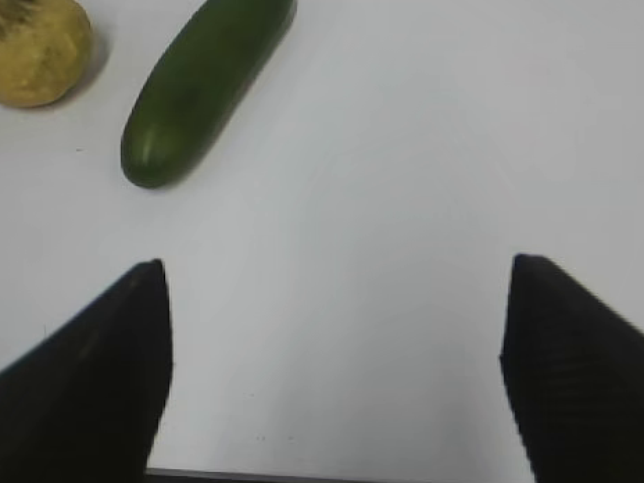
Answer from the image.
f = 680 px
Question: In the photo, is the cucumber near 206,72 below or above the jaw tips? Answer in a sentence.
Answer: The cucumber near 206,72 appears above the jaw tips in the photo.

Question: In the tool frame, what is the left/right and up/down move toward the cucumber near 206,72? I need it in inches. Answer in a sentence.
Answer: Go 2.8 inches left and 1.6 inches down.

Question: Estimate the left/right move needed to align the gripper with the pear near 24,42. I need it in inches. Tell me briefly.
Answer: Roughly 6.6 inches left.

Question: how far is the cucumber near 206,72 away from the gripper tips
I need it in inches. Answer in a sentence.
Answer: That's about 11.5 inches.

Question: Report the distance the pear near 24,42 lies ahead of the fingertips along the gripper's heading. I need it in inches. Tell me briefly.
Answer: Around 10.9 inches to go.

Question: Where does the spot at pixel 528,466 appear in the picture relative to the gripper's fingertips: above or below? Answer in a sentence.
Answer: In the picture, the spot at pixel 528,466 is below the gripper's fingertips.

